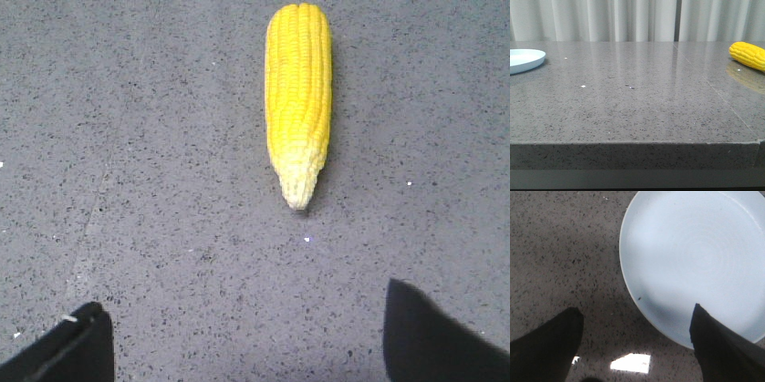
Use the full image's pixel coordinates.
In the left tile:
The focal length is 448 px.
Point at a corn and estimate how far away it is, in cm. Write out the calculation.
Location: (298, 95)
Edges: (265, 106), (332, 106)
Apparent size = 332 − 265 = 67 px
True size ≈ 4.7 cm
Distance from the camera = focal length × true size / apparent size = 448 × 4.7 / 67 = 31.4 cm
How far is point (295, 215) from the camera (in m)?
0.308
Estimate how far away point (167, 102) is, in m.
0.366
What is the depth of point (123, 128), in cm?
35.2
